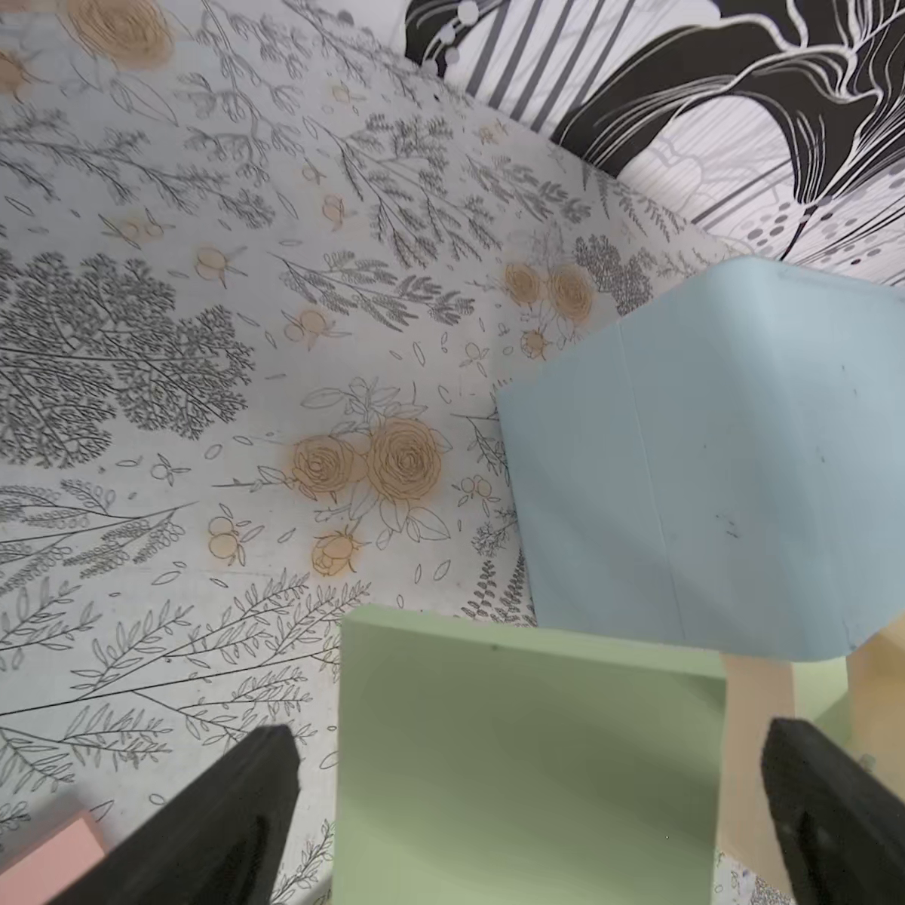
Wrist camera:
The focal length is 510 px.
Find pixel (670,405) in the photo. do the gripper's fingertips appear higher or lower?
lower

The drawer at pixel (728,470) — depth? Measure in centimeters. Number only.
17.6

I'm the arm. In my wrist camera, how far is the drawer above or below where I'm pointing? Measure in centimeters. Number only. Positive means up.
+0.4

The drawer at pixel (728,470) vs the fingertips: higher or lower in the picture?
higher

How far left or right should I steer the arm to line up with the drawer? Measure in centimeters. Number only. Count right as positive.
+7.1

